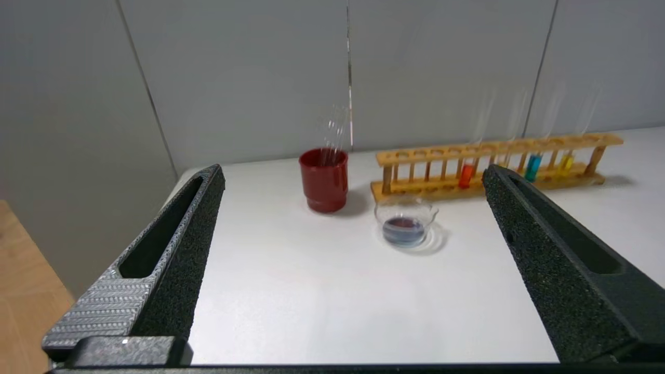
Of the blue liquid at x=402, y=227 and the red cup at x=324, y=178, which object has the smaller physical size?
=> the blue liquid
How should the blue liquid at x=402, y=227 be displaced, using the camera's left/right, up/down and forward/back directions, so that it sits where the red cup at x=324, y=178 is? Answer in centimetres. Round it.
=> left by 12 centimeters, up by 8 centimeters, forward by 2 centimeters
